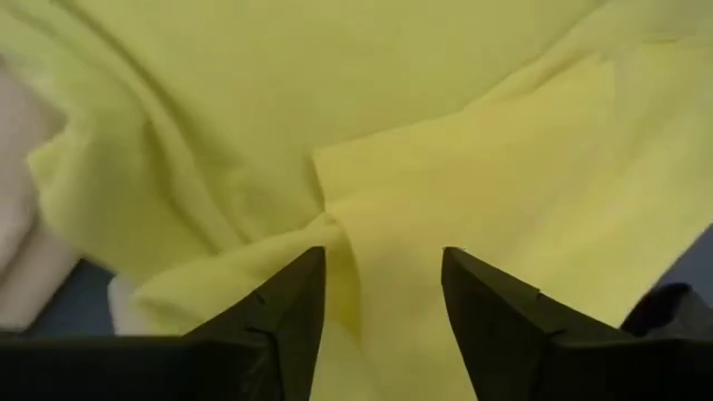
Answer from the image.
- farther from viewpoint the point at (558, 86) vs the point at (55, 284): the point at (558, 86)
- measured distance the point at (61, 211) to the point at (558, 86): 18.9 cm
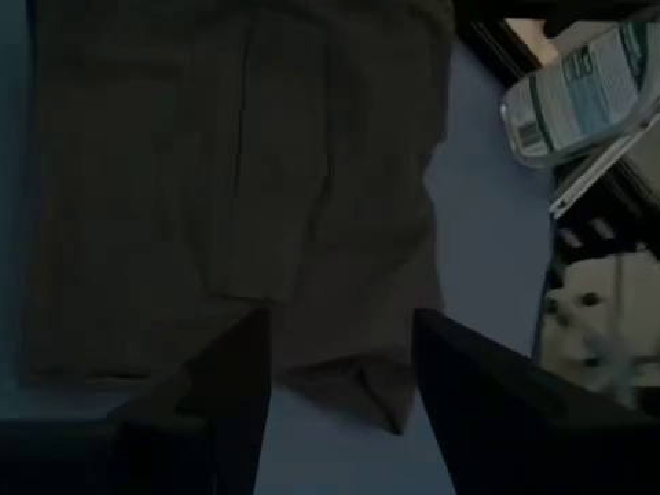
- farther from viewpoint the point at (201, 257) vs the point at (396, 345): the point at (396, 345)
- measured distance the point at (182, 95) to the point at (406, 241): 15.2 cm
